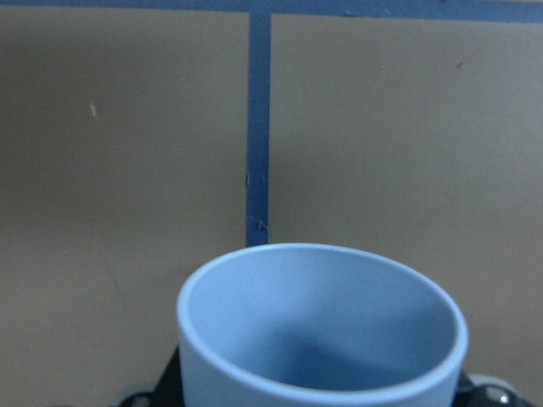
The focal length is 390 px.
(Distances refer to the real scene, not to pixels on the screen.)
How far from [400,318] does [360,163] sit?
0.071 meters

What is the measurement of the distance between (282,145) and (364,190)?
0.043 meters

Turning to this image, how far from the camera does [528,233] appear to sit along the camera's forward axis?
0.181 metres

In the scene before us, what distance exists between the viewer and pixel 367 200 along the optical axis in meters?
0.179

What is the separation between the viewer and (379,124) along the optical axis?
17.9cm

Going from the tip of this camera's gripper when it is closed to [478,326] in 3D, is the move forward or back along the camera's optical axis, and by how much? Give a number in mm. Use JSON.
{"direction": "forward", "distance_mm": 20}

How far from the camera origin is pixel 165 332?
176 millimetres

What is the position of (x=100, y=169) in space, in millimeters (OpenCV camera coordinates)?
(-77, -16, 175)

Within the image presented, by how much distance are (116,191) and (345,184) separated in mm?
103

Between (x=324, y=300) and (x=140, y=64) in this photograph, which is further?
(x=140, y=64)

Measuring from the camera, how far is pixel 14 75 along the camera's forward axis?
0.174m

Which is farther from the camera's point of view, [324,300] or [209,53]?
[209,53]

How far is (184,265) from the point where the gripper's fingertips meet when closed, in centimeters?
6.2

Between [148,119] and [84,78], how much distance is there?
34 millimetres

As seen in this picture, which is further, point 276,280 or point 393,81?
point 393,81

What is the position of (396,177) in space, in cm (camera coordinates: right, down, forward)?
(5.6, -1.2, 17.9)

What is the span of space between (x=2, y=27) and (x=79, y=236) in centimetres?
9.9

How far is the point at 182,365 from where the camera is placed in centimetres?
12.3

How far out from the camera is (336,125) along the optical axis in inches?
7.03

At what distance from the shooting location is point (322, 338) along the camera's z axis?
0.146 metres

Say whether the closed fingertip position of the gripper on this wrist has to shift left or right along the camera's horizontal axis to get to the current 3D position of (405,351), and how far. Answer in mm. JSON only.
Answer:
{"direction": "right", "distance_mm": 34}

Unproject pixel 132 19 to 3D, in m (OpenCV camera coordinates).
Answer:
(-0.062, -0.083, 0.175)

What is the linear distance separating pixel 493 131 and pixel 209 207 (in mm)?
135

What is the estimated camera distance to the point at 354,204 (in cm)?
17.9

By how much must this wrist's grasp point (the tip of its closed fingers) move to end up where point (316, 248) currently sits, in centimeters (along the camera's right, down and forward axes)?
(0.5, -4.0, 0.1)
